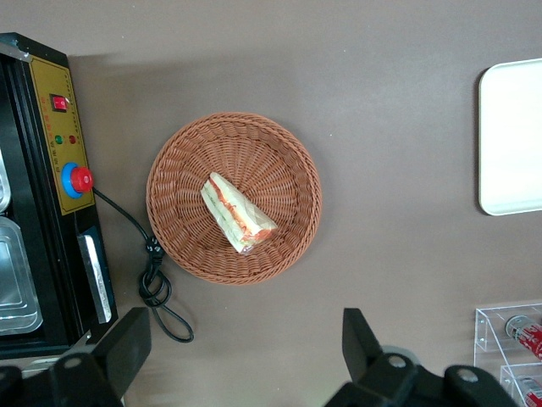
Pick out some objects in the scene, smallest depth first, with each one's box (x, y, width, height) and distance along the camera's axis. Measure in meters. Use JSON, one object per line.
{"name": "black machine", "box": [0, 33, 118, 326], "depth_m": 0.480}
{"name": "wrapped sandwich", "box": [201, 172, 76, 82], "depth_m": 0.497}
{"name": "white tray", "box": [479, 59, 63, 156], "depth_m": 0.567}
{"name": "brown wicker basket", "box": [147, 113, 175, 172], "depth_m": 0.573}
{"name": "clear acrylic rack", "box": [474, 304, 68, 103], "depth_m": 0.671}

